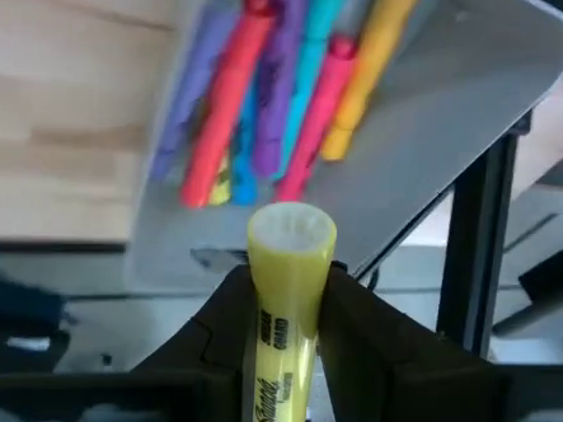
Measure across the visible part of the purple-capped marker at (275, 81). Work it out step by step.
Physical size ≈ 1.7 cm
Edges: (259, 79), (294, 85)
Size in pixels = sqrt((294 - 259)^2 + (85 - 79)^2) = 36 px
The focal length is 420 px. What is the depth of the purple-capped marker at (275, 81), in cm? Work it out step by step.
Distance = focal length * physical size / size in pixels = 420 * 1.7 / 36 = 19.8 cm
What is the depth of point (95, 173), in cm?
26.3
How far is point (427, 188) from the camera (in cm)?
21.2
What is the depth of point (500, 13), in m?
0.157
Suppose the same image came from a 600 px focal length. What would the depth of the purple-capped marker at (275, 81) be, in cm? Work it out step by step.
Distance = focal length * physical size / size in pixels = 600 * 1.7 / 36 = 28.3 cm
